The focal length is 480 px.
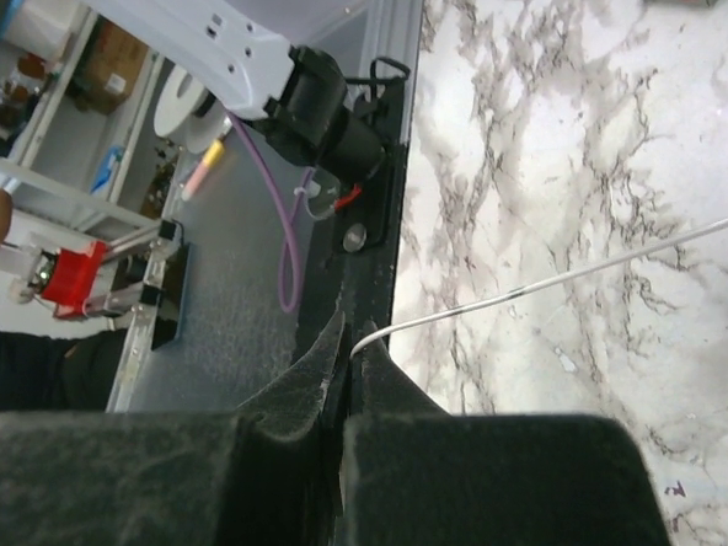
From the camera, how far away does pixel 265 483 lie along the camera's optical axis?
0.154 feet

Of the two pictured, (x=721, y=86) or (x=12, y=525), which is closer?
(x=12, y=525)

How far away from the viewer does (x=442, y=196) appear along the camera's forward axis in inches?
16.86

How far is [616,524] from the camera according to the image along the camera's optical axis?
29 millimetres

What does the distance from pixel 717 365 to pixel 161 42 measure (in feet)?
1.332

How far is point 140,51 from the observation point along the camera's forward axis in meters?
2.235

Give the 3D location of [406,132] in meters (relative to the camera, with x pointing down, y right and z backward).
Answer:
(-0.144, 0.044, -0.492)

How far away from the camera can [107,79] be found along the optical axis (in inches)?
84.38

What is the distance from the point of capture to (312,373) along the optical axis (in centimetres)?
10.1

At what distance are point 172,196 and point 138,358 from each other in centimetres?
30.9

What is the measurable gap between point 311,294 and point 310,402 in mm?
427

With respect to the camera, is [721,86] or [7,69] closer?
[721,86]

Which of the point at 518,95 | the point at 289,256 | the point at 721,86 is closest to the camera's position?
the point at 721,86

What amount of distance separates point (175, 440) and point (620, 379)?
0.300 m

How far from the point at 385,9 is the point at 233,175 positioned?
0.327 meters

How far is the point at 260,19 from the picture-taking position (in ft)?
2.346

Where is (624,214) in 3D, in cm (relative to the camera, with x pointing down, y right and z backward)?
(-3.8, 17.0, -30.9)

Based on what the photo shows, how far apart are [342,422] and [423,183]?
39.2 cm

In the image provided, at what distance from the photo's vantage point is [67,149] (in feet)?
7.339

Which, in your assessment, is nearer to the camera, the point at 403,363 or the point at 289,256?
the point at 403,363

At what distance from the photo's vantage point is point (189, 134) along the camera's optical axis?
2.976 feet

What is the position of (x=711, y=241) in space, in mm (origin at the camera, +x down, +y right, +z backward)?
(-18, 200, -269)

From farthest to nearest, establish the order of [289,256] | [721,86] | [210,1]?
[289,256] → [210,1] → [721,86]
